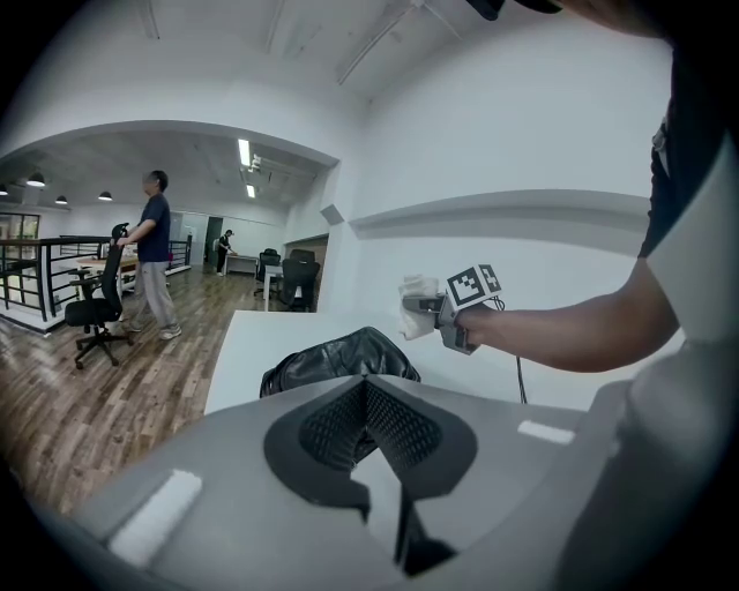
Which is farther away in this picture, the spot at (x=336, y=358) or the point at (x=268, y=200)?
point at (x=268, y=200)
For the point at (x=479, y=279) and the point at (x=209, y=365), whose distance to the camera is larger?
point at (x=209, y=365)
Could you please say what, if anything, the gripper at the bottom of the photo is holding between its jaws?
The gripper at the bottom does not appear to be holding anything between its jaws.
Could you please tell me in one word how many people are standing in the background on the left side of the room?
Two
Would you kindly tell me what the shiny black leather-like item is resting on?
The shiny black leather-like item is resting on a white table.
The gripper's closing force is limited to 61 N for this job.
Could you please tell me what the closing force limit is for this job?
61 N
